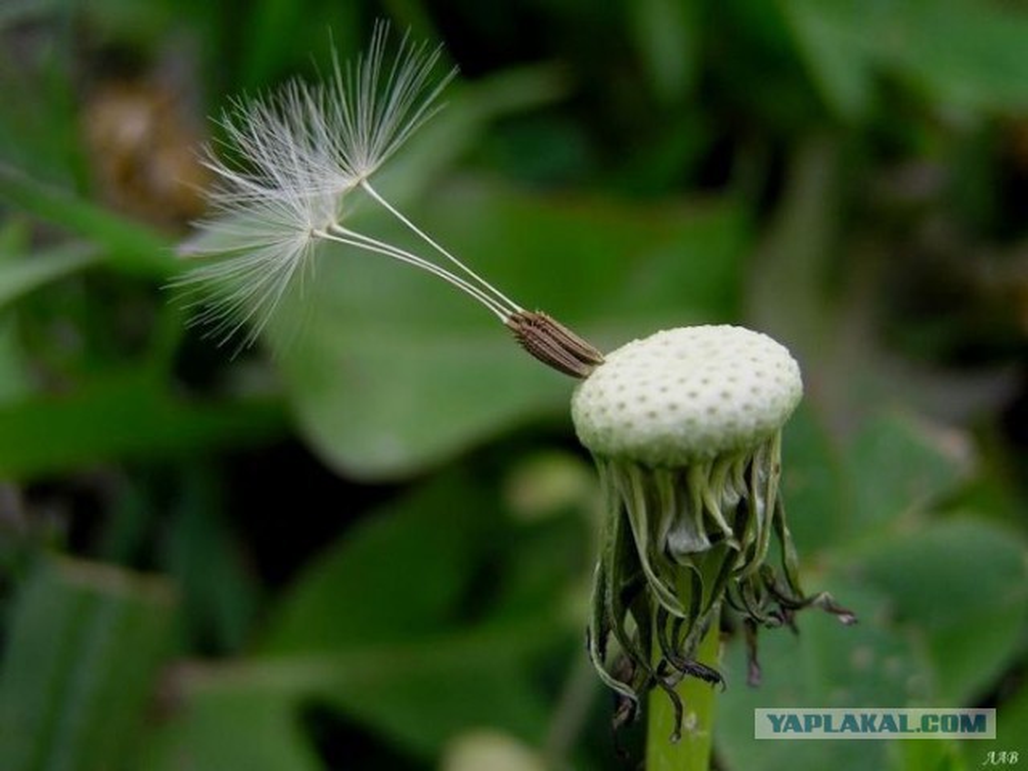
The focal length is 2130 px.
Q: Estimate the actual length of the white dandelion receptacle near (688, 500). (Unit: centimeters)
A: 1.0
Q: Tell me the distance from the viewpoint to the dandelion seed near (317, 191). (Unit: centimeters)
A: 6.6
